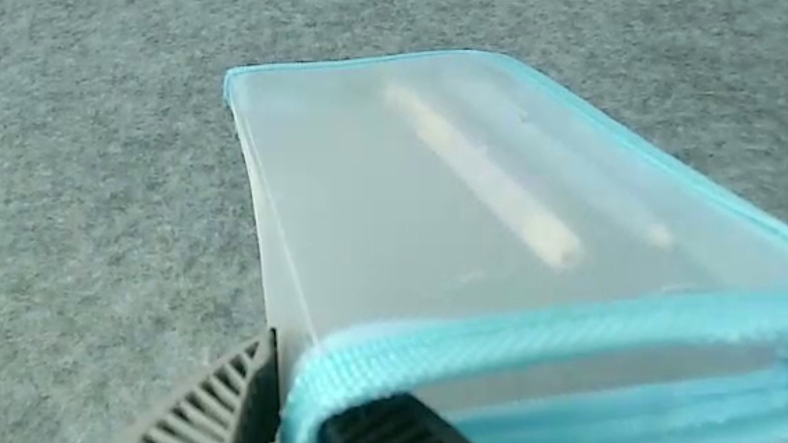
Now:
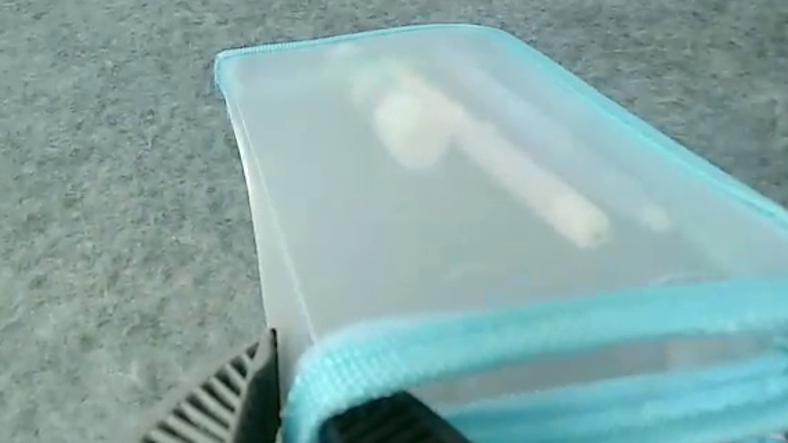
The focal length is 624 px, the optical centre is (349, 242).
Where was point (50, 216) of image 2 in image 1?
[133, 196]
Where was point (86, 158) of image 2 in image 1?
[170, 144]
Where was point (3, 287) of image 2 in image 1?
[84, 259]
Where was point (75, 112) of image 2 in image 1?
[162, 98]
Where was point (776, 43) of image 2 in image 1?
out of view
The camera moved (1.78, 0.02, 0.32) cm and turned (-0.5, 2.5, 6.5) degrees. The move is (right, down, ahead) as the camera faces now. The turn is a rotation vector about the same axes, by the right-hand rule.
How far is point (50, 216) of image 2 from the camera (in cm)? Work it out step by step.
Same point in image 1: (133, 196)
Lens distortion: small
With the camera's turn undone = (133, 196) rotated by (0.5, -2.5, -6.5) degrees = (98, 216)
Shift in x = 98 - 50 = 48 px
Pixels from centre = 98 - 349 = -251 px
Depth = (focal length * move right - pixels from centre * move ahead) / shift = (624 * 1.78 - (-251) * 0.32) / 48 = (1110.72 - (-80.32)) / 48 = 1191.04 / 48 = 24.8 cm
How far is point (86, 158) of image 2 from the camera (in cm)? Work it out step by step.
Same point in image 1: (170, 144)
Lens distortion: small
With the camera's turn undone = (170, 144) rotated by (0.5, -2.5, -6.5) degrees = (129, 160)
Shift in x = 129 - 86 = 43 px
Pixels from centre = 129 - 349 = -220 px
Depth = (focal length * move right - pixels from centre * move ahead) / shift = (624 * 1.78 - (-220) * 0.32) / 43 = (1110.72 - (-70.4)) / 43 = 1181.12 / 43 = 27.5 cm
